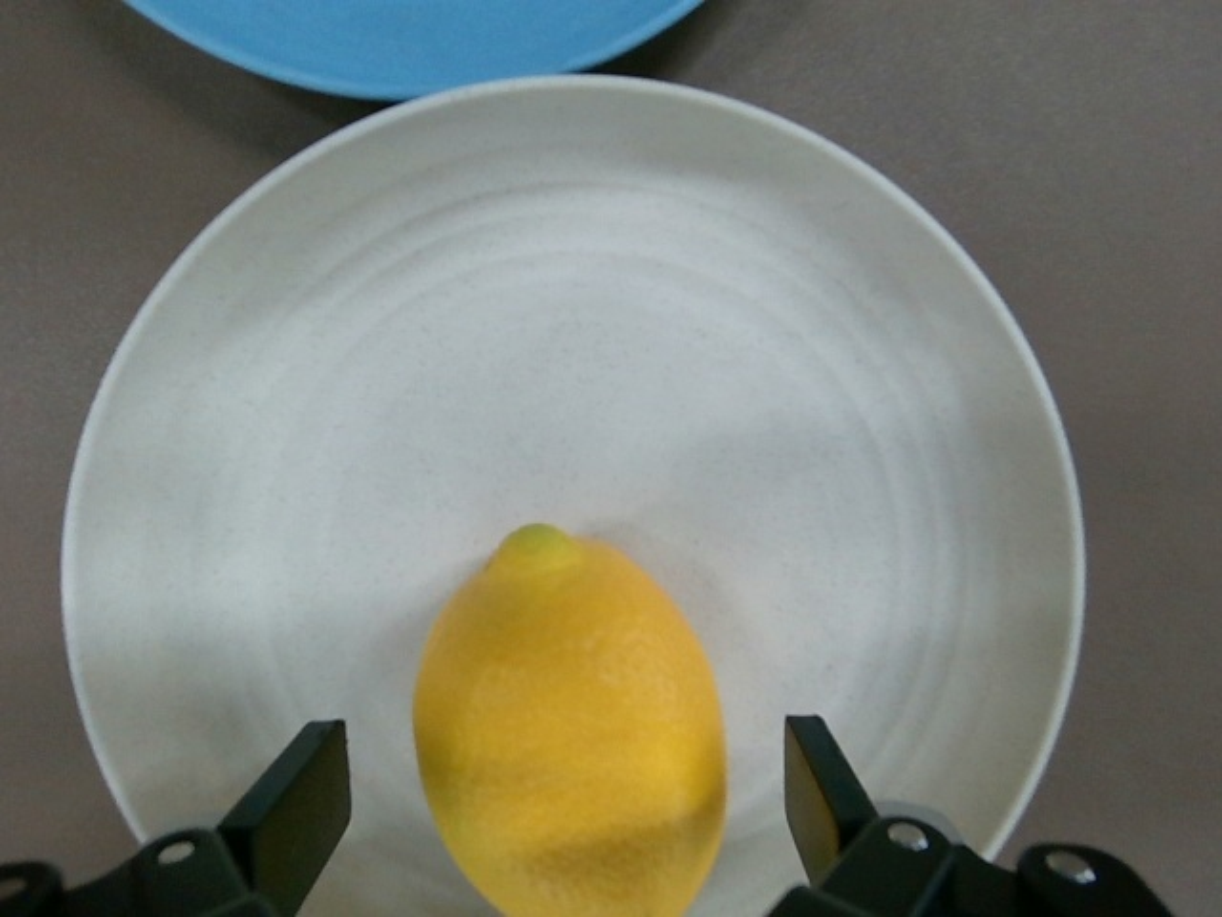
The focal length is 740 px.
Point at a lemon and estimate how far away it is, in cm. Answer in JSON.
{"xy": [566, 711], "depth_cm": 14.6}
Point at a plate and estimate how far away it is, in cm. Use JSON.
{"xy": [617, 310], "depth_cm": 18.5}
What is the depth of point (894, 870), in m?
0.097
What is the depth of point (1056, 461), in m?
0.164
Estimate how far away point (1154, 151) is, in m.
0.188
